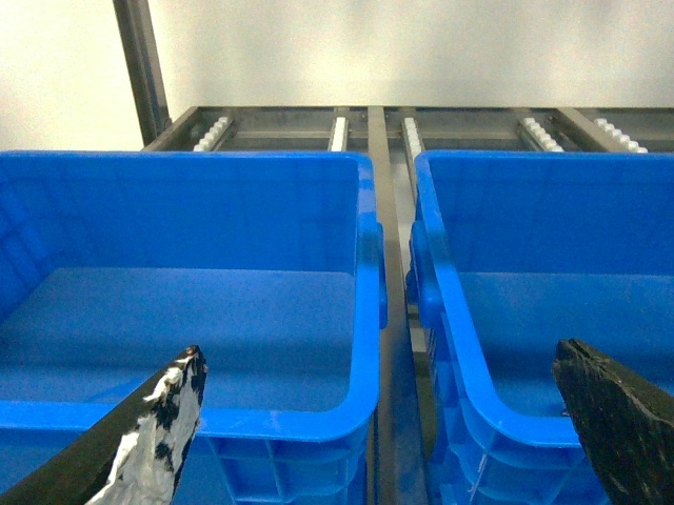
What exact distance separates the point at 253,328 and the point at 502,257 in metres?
0.30

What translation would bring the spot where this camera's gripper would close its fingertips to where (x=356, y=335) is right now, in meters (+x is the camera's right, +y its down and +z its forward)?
(-0.004, 0.017, 0.141)

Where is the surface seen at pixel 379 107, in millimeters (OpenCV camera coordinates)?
(73, -373, 1003)

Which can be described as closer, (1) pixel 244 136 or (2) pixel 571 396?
(2) pixel 571 396

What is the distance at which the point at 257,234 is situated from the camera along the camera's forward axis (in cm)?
49.6

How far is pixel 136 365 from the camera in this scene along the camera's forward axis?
17.00 inches

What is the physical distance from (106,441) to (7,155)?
52.3 centimetres

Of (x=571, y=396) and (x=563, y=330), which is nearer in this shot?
(x=571, y=396)

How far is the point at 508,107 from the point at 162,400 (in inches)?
43.70

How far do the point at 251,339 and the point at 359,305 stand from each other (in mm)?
226

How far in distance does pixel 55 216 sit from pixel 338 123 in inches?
25.48

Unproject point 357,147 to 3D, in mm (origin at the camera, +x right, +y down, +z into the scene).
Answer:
(21, -268, 970)

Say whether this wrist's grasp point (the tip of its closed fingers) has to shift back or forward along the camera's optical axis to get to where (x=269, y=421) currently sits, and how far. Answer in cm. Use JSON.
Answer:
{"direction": "forward", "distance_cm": 9.7}

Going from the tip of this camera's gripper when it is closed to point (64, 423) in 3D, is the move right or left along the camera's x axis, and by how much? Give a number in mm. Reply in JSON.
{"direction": "left", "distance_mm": 138}

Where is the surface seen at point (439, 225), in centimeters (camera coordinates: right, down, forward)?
(7.2, -3.1, 33.6)

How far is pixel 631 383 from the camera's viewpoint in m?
0.08

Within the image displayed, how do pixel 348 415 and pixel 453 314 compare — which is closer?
pixel 348 415

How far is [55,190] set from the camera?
474mm

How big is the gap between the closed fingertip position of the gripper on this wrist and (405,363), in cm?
31.4

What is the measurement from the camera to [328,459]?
214 mm

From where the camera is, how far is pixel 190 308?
0.49 m

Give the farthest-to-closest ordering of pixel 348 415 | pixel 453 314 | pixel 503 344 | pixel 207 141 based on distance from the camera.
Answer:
pixel 207 141 > pixel 503 344 > pixel 453 314 > pixel 348 415

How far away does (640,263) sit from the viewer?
0.52m

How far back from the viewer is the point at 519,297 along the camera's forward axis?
0.50 m

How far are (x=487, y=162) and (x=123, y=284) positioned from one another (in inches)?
17.41

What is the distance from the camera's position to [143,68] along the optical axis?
0.83 metres

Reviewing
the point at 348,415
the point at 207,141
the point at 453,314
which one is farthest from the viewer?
the point at 207,141
